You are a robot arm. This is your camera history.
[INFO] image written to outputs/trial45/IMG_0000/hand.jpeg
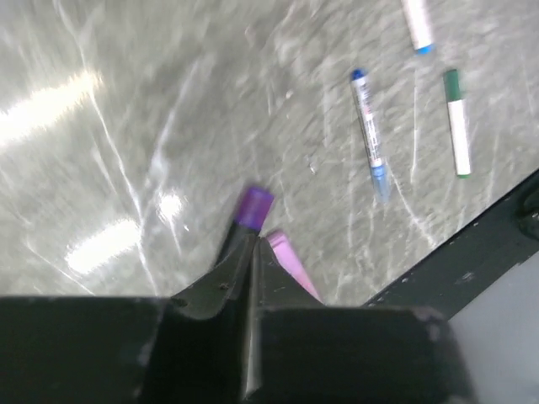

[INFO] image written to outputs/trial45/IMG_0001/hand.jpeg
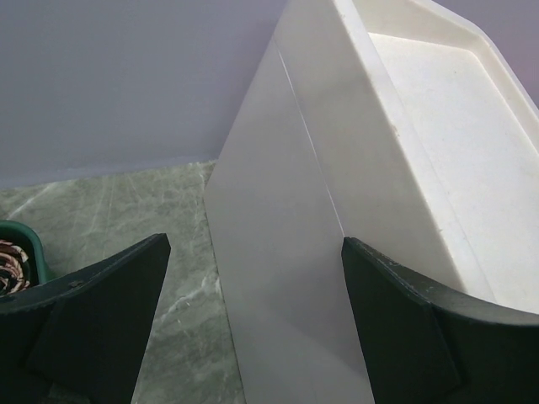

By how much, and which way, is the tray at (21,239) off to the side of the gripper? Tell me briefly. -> My estimate is 0.183 metres to the left.
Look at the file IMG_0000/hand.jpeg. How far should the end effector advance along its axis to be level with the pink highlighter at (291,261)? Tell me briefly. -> Around 0.079 metres to go.
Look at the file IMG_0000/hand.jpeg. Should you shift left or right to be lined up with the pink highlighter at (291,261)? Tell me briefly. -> Should be right.
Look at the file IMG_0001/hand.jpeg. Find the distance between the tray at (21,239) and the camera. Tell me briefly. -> That's 0.248 metres.
